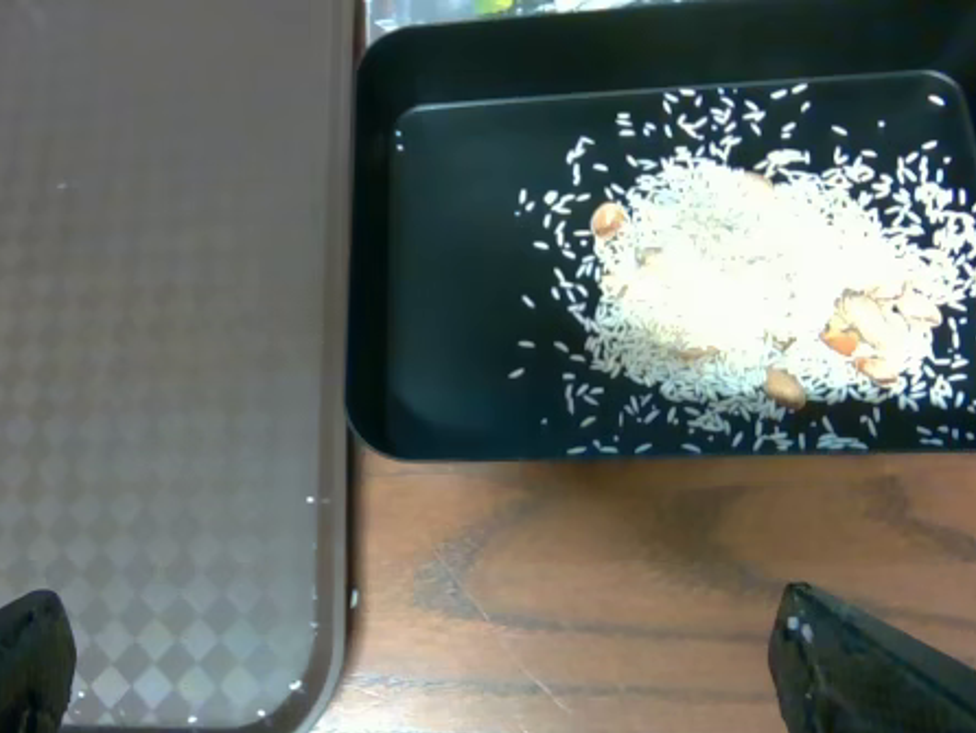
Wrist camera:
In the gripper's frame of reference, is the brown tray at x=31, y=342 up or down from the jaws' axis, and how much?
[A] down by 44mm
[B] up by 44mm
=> A
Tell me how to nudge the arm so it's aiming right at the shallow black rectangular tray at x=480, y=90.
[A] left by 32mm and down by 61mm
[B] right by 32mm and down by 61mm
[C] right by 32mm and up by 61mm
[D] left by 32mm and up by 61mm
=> C
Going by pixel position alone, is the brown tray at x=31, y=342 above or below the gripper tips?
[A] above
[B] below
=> A
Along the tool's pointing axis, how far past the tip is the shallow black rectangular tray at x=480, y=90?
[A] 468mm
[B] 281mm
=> B
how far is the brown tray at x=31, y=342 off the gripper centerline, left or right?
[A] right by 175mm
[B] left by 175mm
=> B
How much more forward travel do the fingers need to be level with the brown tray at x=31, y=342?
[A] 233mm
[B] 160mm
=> A
